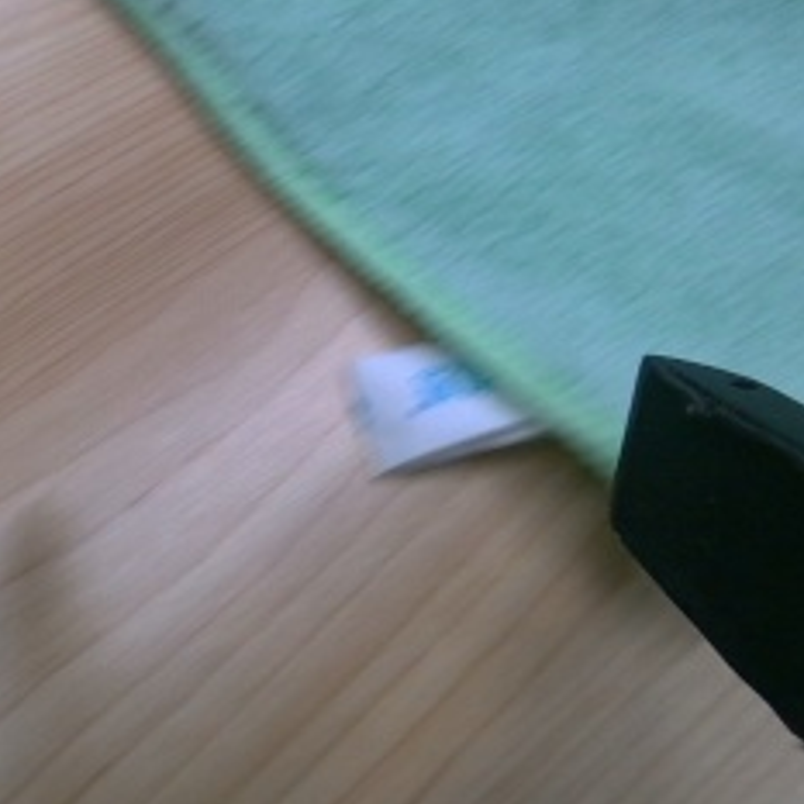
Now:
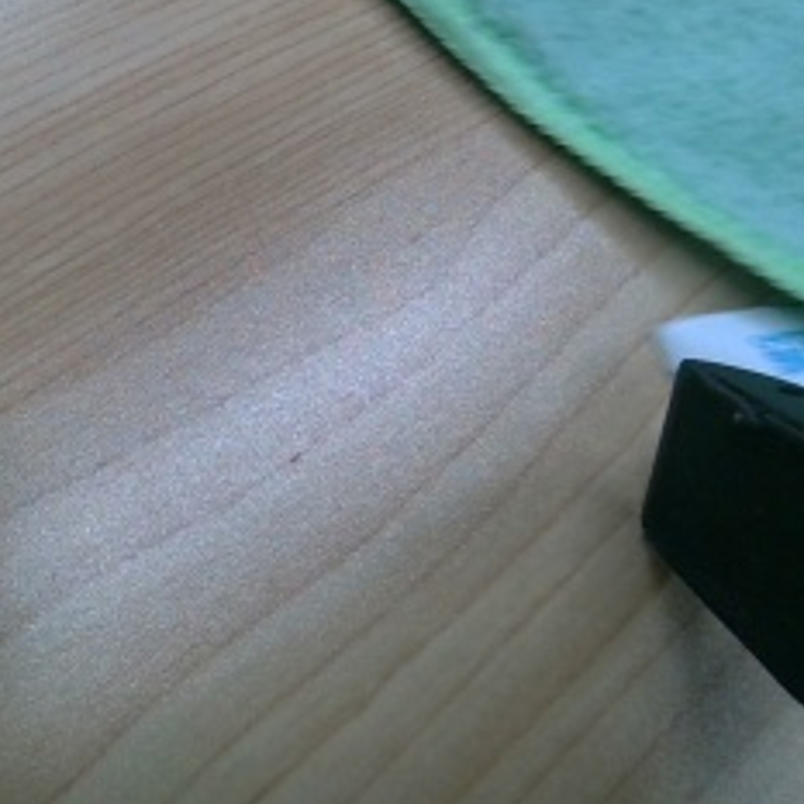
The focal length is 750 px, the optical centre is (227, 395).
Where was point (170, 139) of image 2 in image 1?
[47, 226]
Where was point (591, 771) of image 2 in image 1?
[369, 734]
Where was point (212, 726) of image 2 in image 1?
[69, 712]
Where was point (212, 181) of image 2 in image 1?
[81, 261]
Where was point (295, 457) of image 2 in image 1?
[141, 492]
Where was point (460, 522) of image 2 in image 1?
[274, 540]
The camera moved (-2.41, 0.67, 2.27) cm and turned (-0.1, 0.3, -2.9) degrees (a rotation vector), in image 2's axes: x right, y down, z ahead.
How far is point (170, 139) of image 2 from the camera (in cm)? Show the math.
Match in image 1: (47, 226)
Lens distortion: small
Without the rotation = (47, 226) rotated by (0.1, -0.3, 2.9) degrees = (52, 215)
Disparity in x = 52 - 170 = -118 px
Pixels from centre = 52 - 227 = -175 px
Depth = (focal length · move right - pixels from centre · move ahead) / disparity = (750 · (-2.41) - (-175) · 2.27) / (-118) = (-1807.5 - (-397.25)) / (-118) = -1410.25 / (-118) = 12.0 cm
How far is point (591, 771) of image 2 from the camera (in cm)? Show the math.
Match in image 1: (369, 734)
Lens distortion: small
Without the rotation = (369, 734) rotated by (0.1, -0.3, 2.9) degrees = (348, 739)
Disparity in x = 348 - 591 = -243 px
Pixels from centre = 348 - 227 = 121 px
Depth = (focal length · move right - pixels from centre · move ahead) / disparity = (750 · (-2.41) - 121 · 2.27) / (-243) = (-1807.5 - 274.67) / (-243) = -2082.17 / (-243) = 8.6 cm
